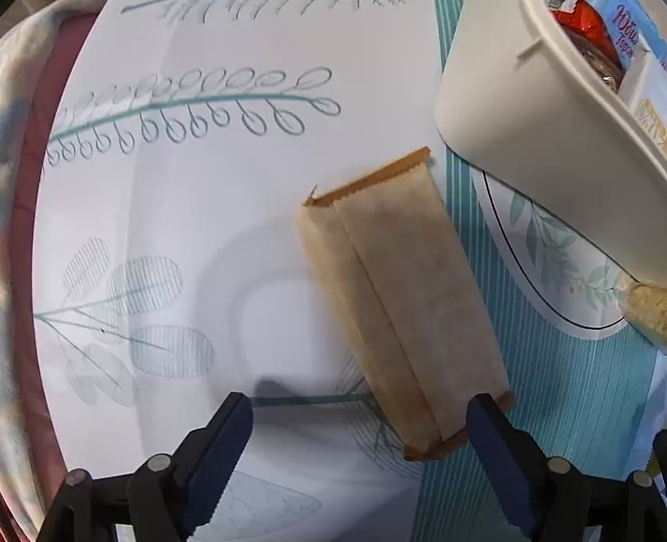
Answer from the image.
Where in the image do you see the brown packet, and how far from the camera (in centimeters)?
(x=400, y=303), 12.5 cm
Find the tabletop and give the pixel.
(x=189, y=178)
